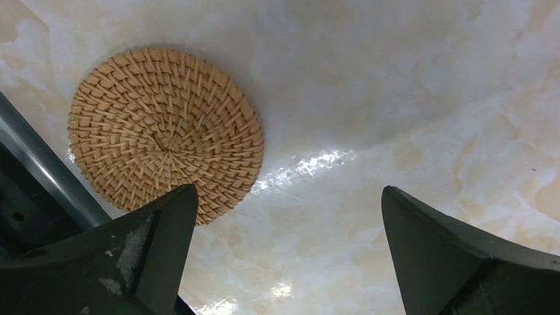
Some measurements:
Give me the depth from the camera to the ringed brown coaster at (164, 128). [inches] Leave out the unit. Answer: 6.3
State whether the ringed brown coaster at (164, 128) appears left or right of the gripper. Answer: left
